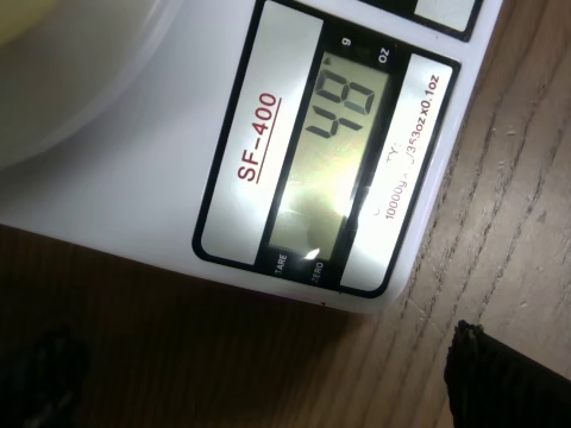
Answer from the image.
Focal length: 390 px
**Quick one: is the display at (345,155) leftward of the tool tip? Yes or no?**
No

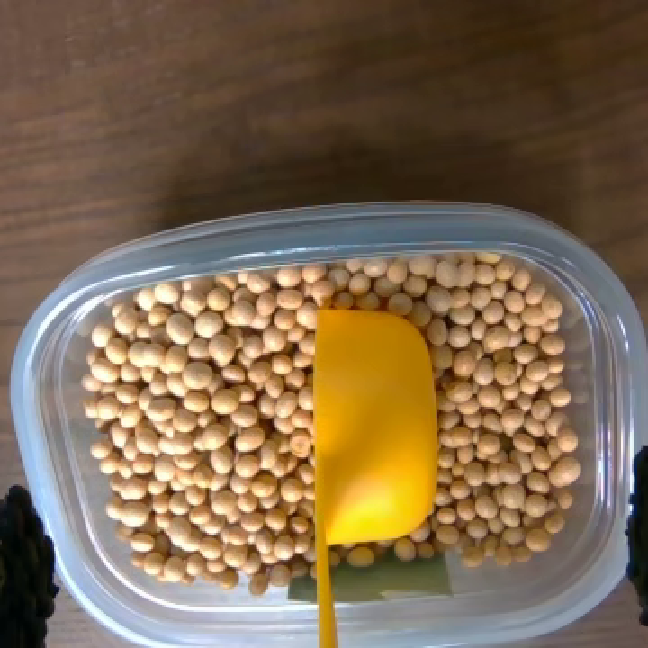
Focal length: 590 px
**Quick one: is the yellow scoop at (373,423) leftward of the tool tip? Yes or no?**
No

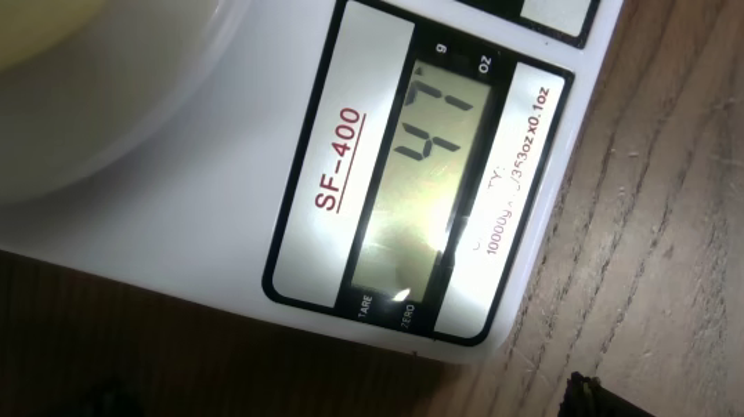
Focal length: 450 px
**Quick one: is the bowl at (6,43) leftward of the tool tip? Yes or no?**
Yes

